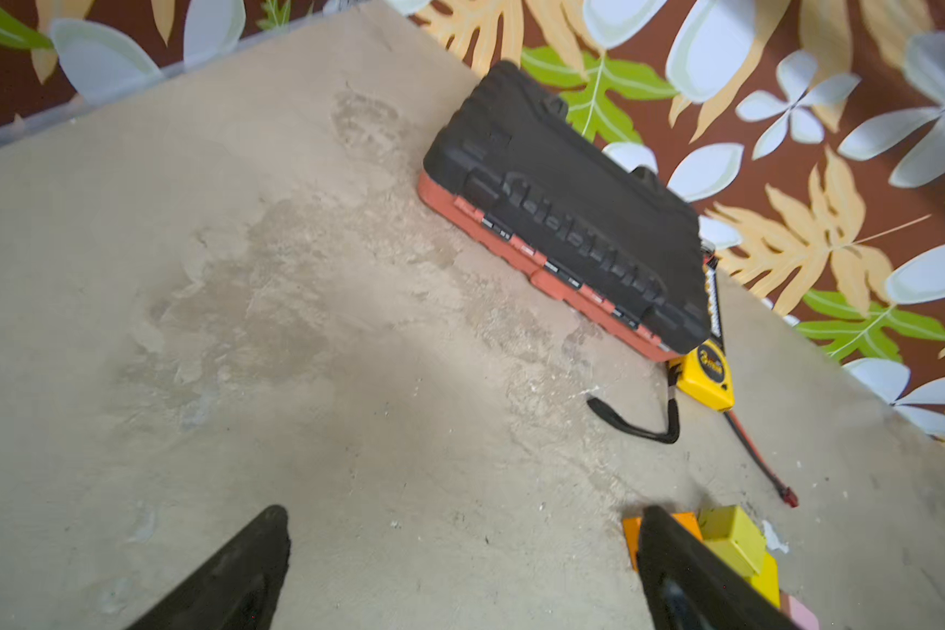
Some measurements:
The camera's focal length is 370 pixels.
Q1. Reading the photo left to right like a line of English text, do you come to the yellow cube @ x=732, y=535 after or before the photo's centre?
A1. after

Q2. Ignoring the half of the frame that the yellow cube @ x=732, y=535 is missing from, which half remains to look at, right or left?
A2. right

